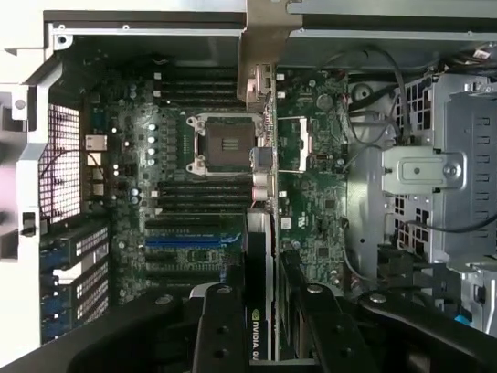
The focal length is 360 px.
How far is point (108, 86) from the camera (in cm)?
42.6
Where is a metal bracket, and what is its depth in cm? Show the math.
Pixel: (414, 171)
Opposite edges: (384, 170), (463, 170)
Apparent size = 463 - 384 = 79 px
Physical size ≈ 8.3 cm
Depth = focal length * physical size / apparent size = 360 * 8.3 / 79 = 37.8 cm
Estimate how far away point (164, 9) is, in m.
0.280
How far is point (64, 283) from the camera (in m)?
0.321
